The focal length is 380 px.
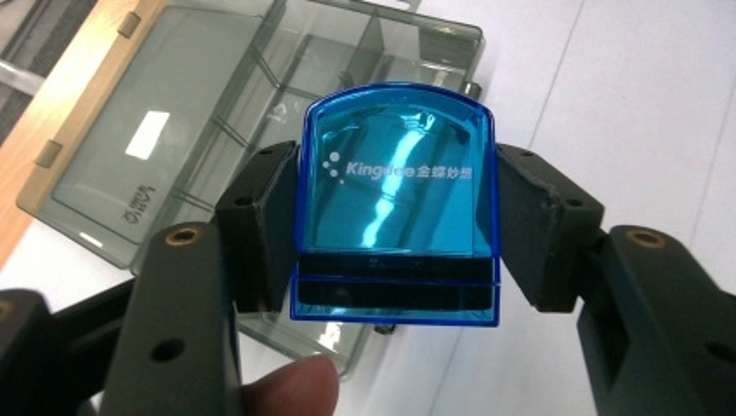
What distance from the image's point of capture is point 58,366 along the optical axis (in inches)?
2.42

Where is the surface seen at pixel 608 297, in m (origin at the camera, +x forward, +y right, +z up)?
(0.071, 0.046, -0.017)

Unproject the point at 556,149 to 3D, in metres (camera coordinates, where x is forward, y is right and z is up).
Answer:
(0.221, 0.111, 0.034)

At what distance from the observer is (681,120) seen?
214mm

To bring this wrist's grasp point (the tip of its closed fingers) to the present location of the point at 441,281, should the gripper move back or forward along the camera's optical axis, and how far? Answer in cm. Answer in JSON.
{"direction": "back", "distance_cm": 1.8}

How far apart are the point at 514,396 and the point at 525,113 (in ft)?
0.53

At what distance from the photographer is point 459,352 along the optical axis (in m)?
0.20

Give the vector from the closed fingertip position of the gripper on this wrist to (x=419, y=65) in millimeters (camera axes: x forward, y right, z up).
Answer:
(143, 29, 91)

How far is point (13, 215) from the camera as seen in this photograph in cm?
27.5

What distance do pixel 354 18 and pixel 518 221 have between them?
0.761ft

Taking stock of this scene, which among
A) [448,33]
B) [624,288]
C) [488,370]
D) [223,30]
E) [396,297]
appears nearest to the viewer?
[624,288]

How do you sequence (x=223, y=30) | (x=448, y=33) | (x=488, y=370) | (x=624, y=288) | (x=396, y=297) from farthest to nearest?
(x=223, y=30), (x=448, y=33), (x=488, y=370), (x=396, y=297), (x=624, y=288)

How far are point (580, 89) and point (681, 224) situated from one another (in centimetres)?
9.4

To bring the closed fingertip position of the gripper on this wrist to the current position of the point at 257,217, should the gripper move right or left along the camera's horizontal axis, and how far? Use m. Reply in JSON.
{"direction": "left", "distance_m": 0.026}

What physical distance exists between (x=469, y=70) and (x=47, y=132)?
0.32 meters

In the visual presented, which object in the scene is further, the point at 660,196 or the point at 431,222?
the point at 660,196

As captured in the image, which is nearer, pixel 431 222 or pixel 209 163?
pixel 431 222

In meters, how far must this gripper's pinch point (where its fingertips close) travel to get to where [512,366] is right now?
0.14

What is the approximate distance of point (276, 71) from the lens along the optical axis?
0.27 meters

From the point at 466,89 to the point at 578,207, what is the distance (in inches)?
5.57

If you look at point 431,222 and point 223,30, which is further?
point 223,30

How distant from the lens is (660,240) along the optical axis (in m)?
0.07

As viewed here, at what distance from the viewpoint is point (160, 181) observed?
0.848 ft

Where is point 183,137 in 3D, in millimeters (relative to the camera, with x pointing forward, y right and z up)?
(267, -132, 50)

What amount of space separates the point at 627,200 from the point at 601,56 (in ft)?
0.31

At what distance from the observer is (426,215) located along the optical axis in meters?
0.09

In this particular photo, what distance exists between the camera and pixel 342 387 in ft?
0.67
